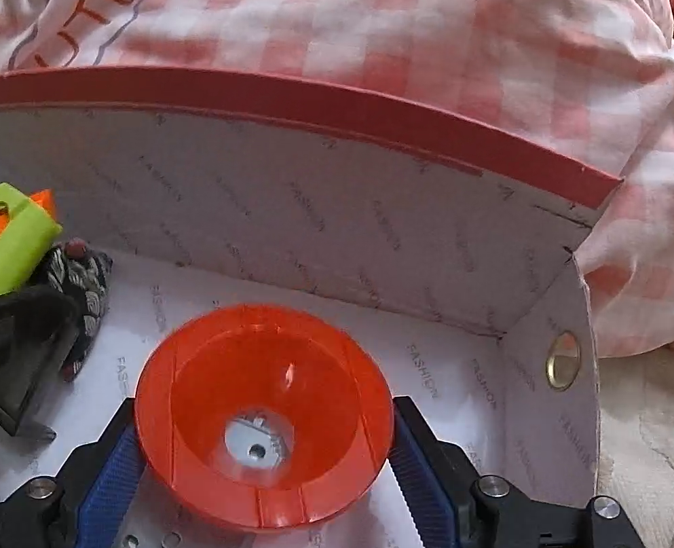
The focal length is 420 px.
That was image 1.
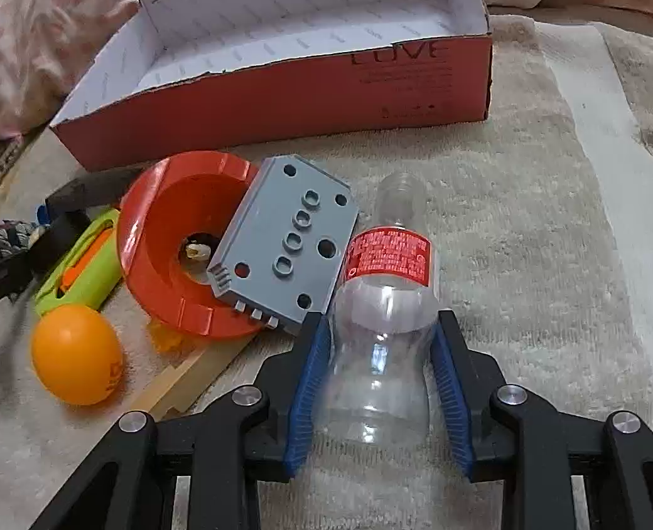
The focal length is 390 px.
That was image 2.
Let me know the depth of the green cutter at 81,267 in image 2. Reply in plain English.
The green cutter at 81,267 in image 2 sits about 16.2 cm away.
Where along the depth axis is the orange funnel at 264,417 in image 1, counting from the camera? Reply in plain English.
Maybe 13.1 cm.
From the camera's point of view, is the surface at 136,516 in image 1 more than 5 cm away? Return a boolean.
true
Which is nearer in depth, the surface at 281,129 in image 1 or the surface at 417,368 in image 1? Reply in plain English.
The surface at 281,129 in image 1 is closer to the camera.
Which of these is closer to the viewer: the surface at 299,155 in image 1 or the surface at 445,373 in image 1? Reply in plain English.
Closer: the surface at 299,155 in image 1
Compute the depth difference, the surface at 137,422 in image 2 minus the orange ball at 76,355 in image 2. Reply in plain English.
Depth difference is -4.3 cm.
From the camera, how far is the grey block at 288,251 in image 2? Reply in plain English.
I'd estimate 13.4 cm.
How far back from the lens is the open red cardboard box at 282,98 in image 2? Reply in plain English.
It's 17.6 cm away.
